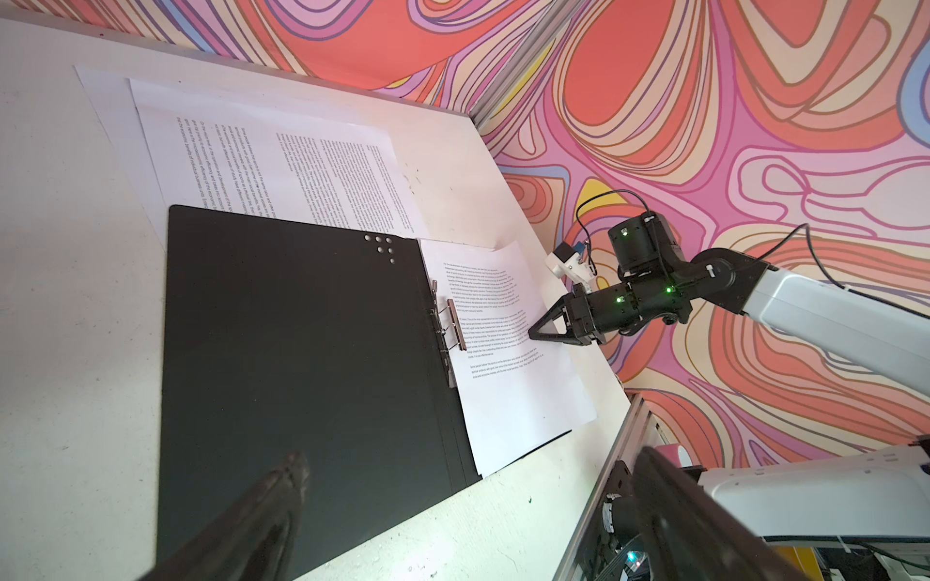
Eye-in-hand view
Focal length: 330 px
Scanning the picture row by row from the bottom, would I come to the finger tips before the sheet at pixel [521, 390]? Yep.
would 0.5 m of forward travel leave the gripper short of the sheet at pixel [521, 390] nope
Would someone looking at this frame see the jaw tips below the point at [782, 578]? Nope.
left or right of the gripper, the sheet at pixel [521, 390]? The answer is right.
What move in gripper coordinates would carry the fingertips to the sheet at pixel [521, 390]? Shift 0.084 m to the right, 0.264 m down and 0.309 m forward.
